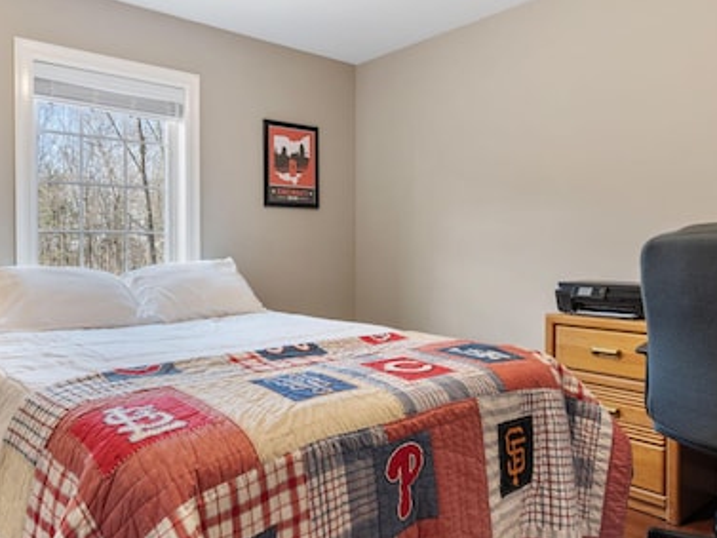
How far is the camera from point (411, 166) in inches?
149

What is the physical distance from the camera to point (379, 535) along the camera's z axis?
1267 mm

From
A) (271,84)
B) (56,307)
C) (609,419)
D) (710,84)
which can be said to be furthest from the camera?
(271,84)

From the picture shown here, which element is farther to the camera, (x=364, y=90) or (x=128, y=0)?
(x=364, y=90)

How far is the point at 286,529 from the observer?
3.54 feet

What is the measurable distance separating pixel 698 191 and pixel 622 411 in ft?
3.36

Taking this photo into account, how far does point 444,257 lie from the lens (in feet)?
11.9

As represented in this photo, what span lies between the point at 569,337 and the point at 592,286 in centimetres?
25

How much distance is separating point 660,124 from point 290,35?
208cm

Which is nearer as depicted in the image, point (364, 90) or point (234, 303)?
point (234, 303)

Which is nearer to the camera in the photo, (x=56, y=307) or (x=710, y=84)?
(x=56, y=307)

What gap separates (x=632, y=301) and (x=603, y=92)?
43.3 inches

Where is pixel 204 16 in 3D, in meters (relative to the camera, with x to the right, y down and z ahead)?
(-0.90, -1.48, 3.07)

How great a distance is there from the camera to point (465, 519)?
147 cm

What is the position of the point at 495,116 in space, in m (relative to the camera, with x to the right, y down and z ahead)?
(0.76, -0.89, 3.36)

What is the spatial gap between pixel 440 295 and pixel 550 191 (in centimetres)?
92

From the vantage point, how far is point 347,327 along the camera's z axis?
2419mm

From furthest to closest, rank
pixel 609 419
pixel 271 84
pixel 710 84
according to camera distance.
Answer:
pixel 271 84 > pixel 710 84 > pixel 609 419

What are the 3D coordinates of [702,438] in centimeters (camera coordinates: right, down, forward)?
(98, 49, 182)

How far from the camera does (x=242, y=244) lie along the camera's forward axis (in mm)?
3427

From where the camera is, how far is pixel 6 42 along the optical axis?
95.4 inches

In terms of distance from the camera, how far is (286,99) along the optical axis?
3652mm

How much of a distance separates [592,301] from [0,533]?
2382 mm
